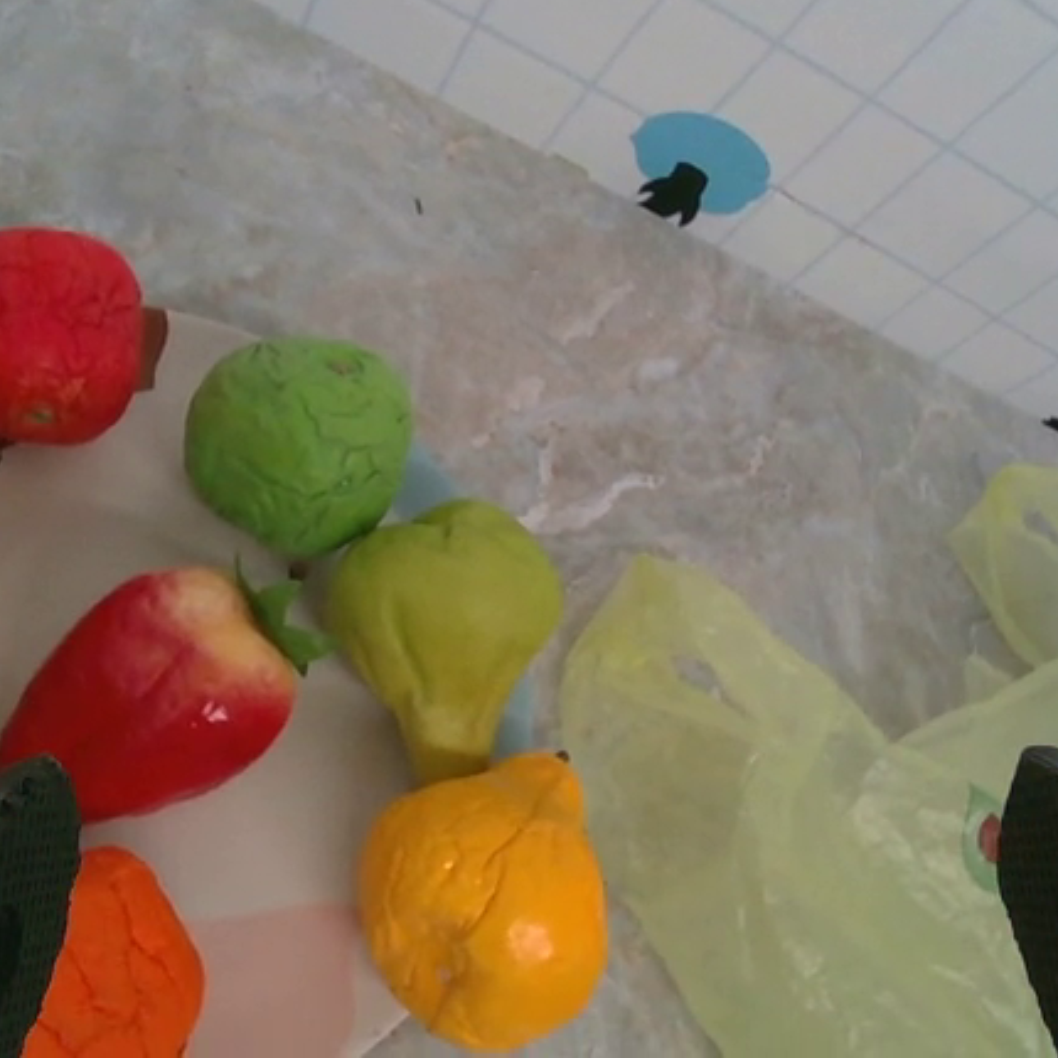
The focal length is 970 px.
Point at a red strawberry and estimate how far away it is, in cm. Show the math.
Position in the image: (148, 692)
Edge pixels: (72, 633), (238, 771)
Size in the image = √((238 − 72)² + (771 − 633)²) = 216 px
Physical size ≈ 5.5 cm
Distance from the camera = focal length × physical size ÷ size in the image = 970 × 5.5 ÷ 216 = 24.7 cm
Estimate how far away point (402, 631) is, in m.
0.279
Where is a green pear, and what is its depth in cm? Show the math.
Position in the image: (444, 618)
Edge pixels: (369, 686), (555, 566)
Size in the image = √((555 − 369)² + (686 − 566)²) = 221 px
Physical size ≈ 6.8 cm
Distance from the camera = focal length × physical size ÷ size in the image = 970 × 6.8 ÷ 221 = 29.8 cm
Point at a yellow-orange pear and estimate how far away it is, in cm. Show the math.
Position in the image: (483, 896)
Edge pixels: (368, 940), (602, 881)
Size in the image = √((602 − 368)² + (940 − 881)²) = 241 px
Physical size ≈ 6.3 cm
Distance from the camera = focal length × physical size ÷ size in the image = 970 × 6.3 ÷ 241 = 25.4 cm
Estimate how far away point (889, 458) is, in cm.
56.6
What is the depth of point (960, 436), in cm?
62.7
